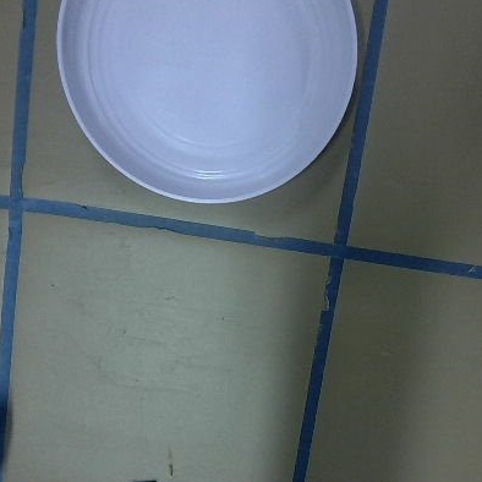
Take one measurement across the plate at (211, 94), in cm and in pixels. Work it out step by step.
True size ~ 19.2 cm
Opposite edges: (67, 97), (349, 97)
Apparent size = 349 - 67 = 282 px
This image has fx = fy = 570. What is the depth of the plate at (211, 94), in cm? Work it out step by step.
Depth = focal length * true size / apparent size = 570 * 19.2 / 282 = 38.8 cm
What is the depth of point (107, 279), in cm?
43.1
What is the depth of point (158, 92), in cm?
40.2
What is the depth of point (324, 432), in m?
0.454
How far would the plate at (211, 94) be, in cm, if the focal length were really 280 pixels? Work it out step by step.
Depth = focal length * true size / apparent size = 280 * 19.2 / 282 = 19.1 cm
